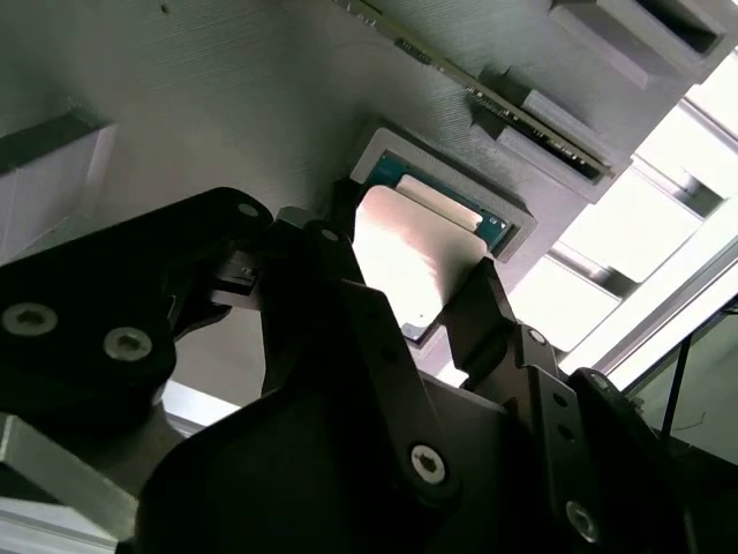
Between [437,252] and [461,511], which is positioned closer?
[461,511]

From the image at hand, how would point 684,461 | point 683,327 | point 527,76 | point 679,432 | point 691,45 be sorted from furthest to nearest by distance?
1. point 684,461
2. point 679,432
3. point 683,327
4. point 527,76
5. point 691,45

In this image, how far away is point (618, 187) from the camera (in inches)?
6.08

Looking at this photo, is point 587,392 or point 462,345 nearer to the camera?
point 587,392

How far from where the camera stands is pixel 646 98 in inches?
5.22

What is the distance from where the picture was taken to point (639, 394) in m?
1.12

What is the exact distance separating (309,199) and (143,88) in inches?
2.26

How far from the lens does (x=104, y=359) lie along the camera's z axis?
0.06 meters

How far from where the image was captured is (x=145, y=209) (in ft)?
0.49

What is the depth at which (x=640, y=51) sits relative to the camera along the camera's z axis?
0.370 ft

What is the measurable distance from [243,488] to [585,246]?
5.90 inches

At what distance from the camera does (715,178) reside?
15.3 centimetres

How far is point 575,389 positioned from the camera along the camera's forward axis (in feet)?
0.36

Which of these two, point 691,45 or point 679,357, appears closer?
point 691,45

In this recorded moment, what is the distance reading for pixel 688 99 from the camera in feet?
0.46

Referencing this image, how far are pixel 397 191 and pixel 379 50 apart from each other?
1.53 inches

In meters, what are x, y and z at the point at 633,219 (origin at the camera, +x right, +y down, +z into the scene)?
(0.095, -0.020, 0.161)

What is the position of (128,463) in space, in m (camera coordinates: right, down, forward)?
(-0.032, 0.025, 0.060)

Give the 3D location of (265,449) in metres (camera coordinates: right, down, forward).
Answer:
(-0.014, 0.024, 0.062)

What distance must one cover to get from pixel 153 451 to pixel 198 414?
159 millimetres

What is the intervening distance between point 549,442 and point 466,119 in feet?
0.31

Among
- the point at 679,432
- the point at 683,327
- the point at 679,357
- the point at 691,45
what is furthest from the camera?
the point at 679,432
